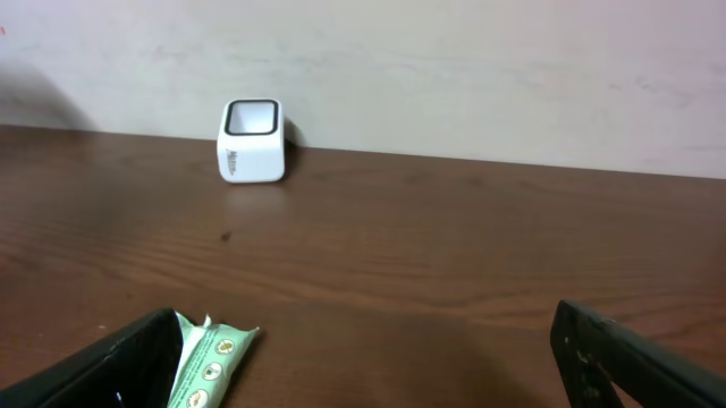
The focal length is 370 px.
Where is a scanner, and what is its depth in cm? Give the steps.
Position in the image: (250, 141)
Endpoints: (216, 142), (283, 140)
Apparent size = √((283 − 216)² + (142 − 140)²) = 67 px
Actual size ≈ 8.6 cm
Depth = focal length × actual size ÷ apparent size = 370 × 8.6 ÷ 67 = 47.5 cm
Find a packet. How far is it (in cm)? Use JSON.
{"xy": [210, 357], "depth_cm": 24.3}
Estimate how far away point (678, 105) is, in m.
0.51
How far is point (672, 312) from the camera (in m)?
0.32
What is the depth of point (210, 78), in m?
0.59
